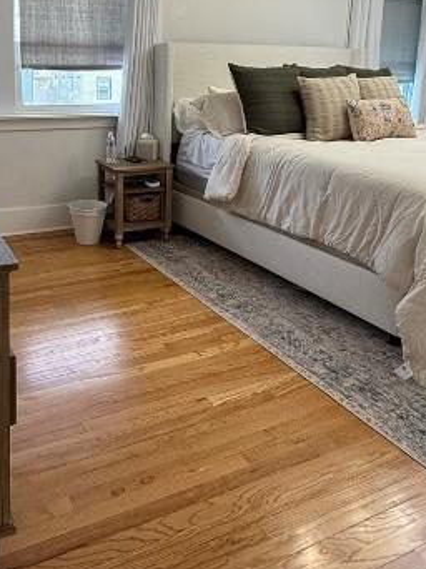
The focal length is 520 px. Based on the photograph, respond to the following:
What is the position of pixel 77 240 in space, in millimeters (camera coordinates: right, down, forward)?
(-964, -323, 3557)

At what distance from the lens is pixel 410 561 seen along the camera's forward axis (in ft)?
5.49

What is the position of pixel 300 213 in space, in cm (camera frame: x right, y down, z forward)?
(43, -40, 279)

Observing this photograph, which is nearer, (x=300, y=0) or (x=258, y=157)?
(x=258, y=157)

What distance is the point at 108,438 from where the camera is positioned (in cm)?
191

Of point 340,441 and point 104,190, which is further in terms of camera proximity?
point 104,190

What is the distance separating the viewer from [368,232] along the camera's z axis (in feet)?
8.10

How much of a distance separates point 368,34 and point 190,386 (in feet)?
12.8

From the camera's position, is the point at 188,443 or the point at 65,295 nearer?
the point at 188,443

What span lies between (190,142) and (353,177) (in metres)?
1.44

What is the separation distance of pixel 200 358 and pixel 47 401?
698mm

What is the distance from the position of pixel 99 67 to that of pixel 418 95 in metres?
3.54

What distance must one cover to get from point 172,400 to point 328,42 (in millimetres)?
3737

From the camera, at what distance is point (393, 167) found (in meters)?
2.52

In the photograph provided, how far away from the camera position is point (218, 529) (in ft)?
5.44

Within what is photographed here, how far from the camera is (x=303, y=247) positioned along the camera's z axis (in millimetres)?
2868

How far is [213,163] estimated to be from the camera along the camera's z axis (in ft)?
11.2

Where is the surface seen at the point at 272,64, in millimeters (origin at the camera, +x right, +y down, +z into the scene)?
(474, -1789, 4026)

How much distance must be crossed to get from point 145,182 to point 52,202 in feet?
2.37

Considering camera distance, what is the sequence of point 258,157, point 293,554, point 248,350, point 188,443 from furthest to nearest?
point 258,157 > point 248,350 > point 188,443 > point 293,554

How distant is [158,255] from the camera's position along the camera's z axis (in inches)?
137

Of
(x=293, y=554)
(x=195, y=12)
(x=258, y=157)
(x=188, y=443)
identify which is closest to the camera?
(x=293, y=554)

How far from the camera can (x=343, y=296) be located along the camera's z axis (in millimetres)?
2723
